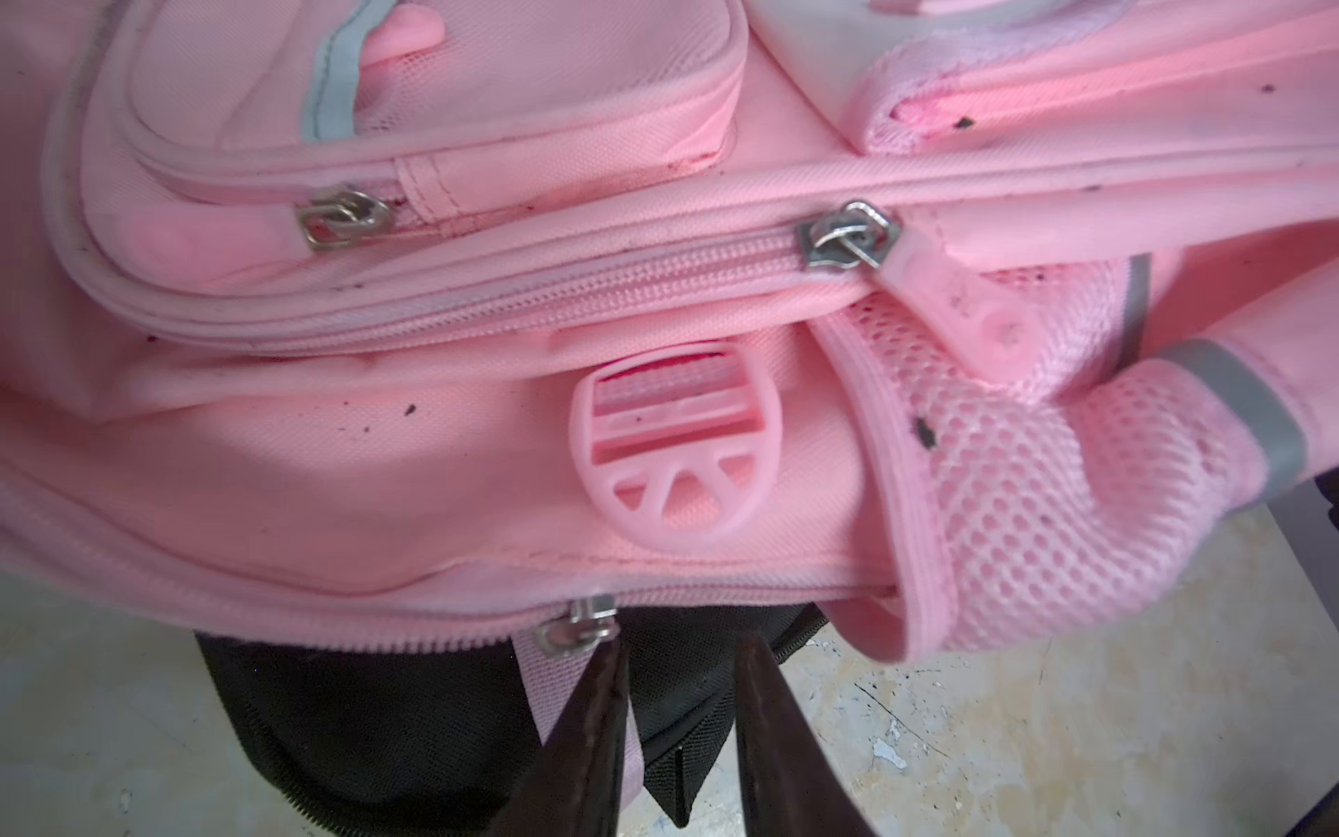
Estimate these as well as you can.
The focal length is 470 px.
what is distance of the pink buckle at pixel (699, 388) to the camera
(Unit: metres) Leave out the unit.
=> 0.08
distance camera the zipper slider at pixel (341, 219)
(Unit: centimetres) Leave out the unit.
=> 9
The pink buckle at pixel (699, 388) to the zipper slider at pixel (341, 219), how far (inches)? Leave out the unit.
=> 3
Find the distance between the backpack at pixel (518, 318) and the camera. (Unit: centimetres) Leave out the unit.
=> 9
